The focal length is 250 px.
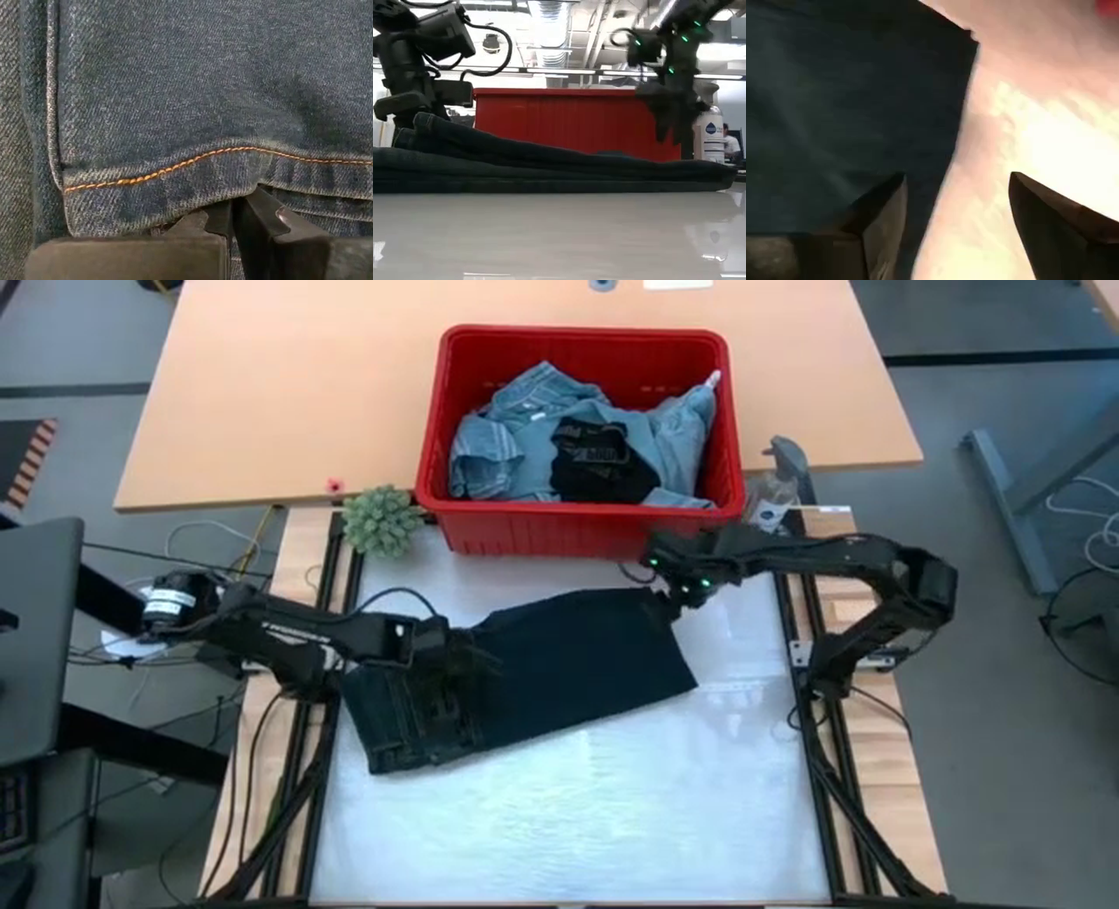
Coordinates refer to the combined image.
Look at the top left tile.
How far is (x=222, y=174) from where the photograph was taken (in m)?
0.099

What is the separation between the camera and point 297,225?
0.060 m

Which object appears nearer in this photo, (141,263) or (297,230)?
(141,263)

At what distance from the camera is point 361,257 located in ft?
0.109

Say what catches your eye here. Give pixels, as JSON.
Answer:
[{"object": "denim hem", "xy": [188, 179]}]

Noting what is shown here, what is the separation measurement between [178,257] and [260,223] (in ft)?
0.112

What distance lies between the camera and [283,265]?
0.159 feet

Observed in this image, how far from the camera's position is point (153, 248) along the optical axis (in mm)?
36

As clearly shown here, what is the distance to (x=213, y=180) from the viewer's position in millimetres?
98

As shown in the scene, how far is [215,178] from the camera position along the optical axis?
0.098 meters

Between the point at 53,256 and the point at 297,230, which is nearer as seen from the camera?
the point at 53,256

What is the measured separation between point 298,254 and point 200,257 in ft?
0.063

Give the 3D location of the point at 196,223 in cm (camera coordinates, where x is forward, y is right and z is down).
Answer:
(6.4, 0.3, 2.1)

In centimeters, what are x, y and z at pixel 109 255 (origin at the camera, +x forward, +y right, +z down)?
(3.7, -1.1, 1.7)

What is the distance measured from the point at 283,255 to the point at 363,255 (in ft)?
0.059

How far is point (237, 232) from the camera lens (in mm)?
88
